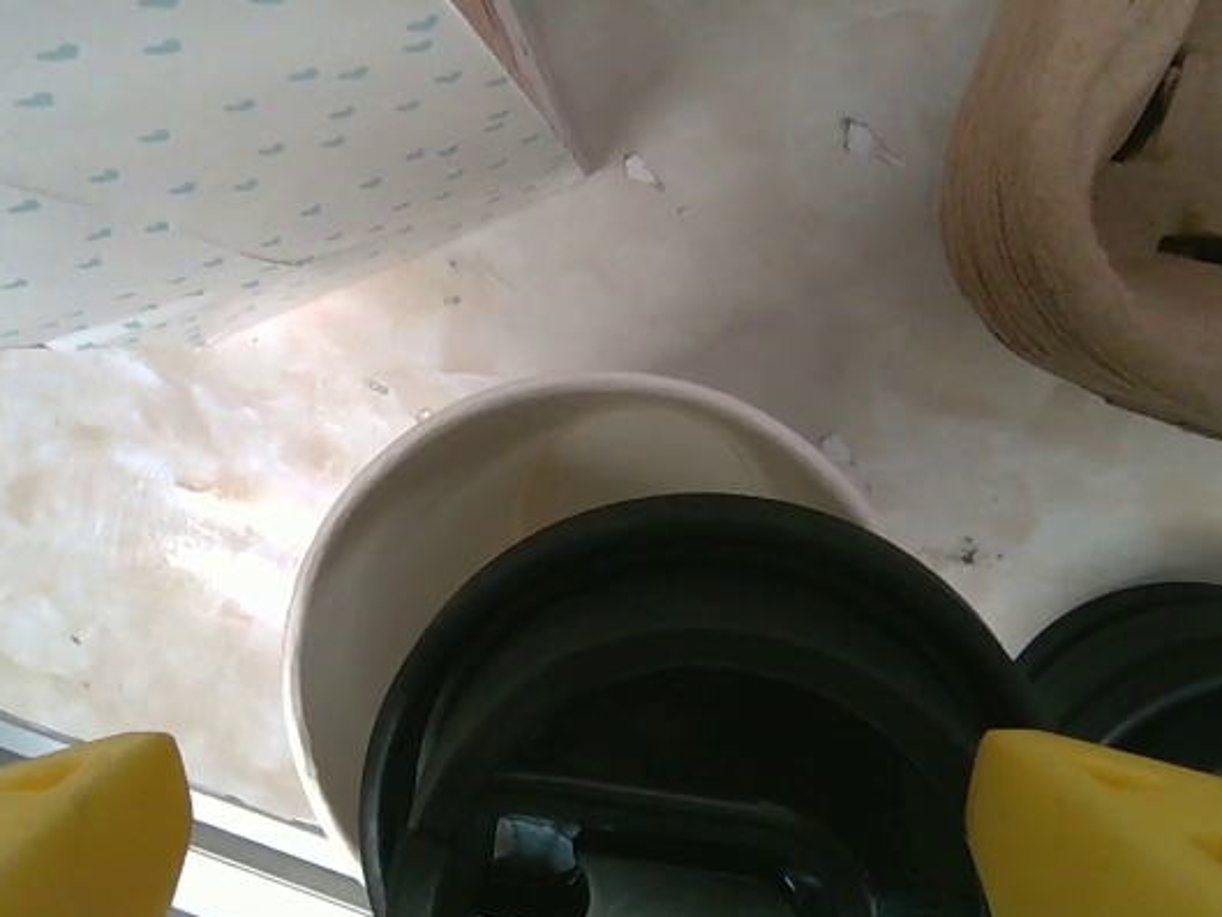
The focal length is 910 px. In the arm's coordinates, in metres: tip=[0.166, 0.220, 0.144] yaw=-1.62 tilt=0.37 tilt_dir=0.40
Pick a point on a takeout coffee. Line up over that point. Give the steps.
Takeout coffee: pixel (689, 634)
Spot straight below the gripper: (591, 742)
Gap right in the picture: about 0.010 m
Gap up in the picture: about 0.014 m
Picture right, in the arm's axes = (cos(yaw), sin(yaw)) = (cos(-1.62), sin(-1.62)) = (-0.049, -0.999)
Picture up, in the arm's axes = (-sin(yaw), cos(yaw)) = (0.999, -0.049)
Move = gap right * picture right + gap up * picture up = 0.010 * (-0.049, -0.999) + 0.014 * (0.999, -0.049) = (0.013, -0.011) m
New position = tip + move = (0.166, 0.220) + (0.013, -0.011) = (0.179, 0.209) m
Distance to move = sqrt(0.013^2 + (-0.011)^2) = 0.017 m
Already lined up (within 0.02 m)? 0.017 < 0.02, so yes
